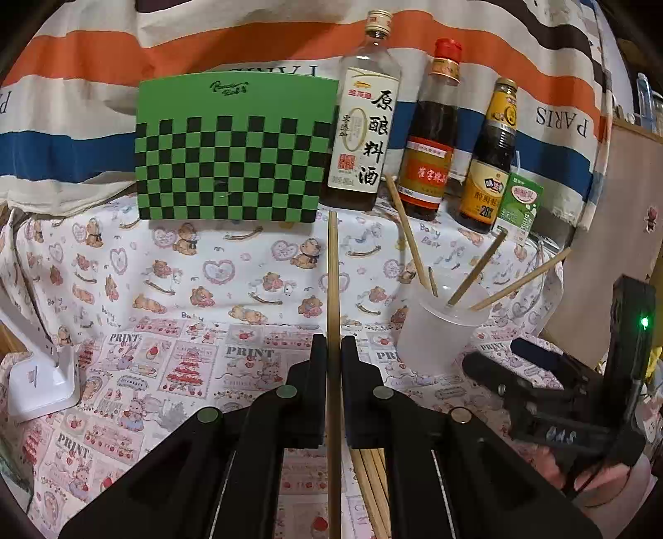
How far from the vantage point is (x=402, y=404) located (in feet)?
0.230

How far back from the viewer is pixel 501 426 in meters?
0.204

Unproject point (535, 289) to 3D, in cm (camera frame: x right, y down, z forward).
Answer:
(39.4, 2.4, 37.2)

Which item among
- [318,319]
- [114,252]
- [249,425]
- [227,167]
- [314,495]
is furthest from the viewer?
[318,319]

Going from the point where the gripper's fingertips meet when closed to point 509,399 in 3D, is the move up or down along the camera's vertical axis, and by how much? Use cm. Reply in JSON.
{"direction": "down", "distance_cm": 3.3}

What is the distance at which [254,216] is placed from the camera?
0.215 metres

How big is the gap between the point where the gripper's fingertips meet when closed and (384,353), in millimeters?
189

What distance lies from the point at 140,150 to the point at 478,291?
378 mm

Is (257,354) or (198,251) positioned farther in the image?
(257,354)

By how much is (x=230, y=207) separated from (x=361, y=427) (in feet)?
0.654

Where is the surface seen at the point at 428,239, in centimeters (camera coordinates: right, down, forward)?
(11.8, -4.6, 28.9)

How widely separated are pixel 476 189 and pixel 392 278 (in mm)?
178

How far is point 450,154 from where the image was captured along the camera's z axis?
0.264 metres

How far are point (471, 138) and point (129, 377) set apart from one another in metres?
0.518

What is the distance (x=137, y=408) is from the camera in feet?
0.540

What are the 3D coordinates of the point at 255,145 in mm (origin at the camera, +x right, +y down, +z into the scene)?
(-60, -106, 180)

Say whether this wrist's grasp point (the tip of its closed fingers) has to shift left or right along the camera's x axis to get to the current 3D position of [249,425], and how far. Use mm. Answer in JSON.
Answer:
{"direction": "left", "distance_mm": 23}

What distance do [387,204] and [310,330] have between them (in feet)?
0.630

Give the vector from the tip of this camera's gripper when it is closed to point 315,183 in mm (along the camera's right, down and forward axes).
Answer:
(-12, -116, 79)

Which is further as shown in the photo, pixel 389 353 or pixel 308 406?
pixel 389 353

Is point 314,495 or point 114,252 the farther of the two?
point 114,252

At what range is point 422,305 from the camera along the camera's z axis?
0.238 metres

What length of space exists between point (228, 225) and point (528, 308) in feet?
1.733

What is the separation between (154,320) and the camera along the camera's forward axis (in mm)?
268

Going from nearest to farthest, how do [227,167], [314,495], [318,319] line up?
[314,495]
[227,167]
[318,319]

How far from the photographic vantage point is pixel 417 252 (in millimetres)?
262

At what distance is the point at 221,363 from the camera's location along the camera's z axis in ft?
0.796
